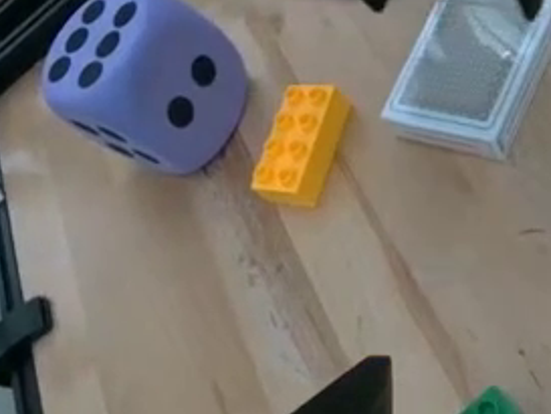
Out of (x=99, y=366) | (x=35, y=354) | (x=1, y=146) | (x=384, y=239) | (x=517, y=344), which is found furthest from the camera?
(x=1, y=146)

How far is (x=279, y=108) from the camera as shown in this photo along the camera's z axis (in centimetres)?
40.2

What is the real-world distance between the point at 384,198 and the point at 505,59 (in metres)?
0.089

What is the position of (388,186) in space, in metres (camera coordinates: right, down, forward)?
(0.058, -0.010, 0.331)

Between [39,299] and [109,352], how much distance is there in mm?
74

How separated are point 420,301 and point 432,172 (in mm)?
67

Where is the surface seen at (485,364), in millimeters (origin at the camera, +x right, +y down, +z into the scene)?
(88, 66, 261)

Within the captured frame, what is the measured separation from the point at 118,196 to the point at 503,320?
0.275 meters

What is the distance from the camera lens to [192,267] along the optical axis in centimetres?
38.8

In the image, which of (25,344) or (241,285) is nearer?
(241,285)

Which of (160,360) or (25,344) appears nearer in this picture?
(160,360)

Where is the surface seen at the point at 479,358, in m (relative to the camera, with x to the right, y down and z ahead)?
(0.086, 0.064, 0.264)

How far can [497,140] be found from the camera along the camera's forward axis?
0.289 meters

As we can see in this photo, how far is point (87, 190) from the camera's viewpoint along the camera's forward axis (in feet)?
1.560

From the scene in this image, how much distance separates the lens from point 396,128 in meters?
0.332

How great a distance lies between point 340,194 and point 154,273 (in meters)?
0.126

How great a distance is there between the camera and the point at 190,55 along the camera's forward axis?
38.1 cm

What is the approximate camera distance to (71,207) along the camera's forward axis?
0.478 metres

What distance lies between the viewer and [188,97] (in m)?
0.385

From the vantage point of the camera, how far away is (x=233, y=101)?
0.405m

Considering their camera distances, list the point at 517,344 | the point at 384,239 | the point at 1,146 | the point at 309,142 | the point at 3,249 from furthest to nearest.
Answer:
the point at 1,146 > the point at 3,249 > the point at 309,142 > the point at 384,239 > the point at 517,344

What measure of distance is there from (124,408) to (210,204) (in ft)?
0.403

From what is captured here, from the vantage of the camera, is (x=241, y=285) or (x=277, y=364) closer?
(x=277, y=364)
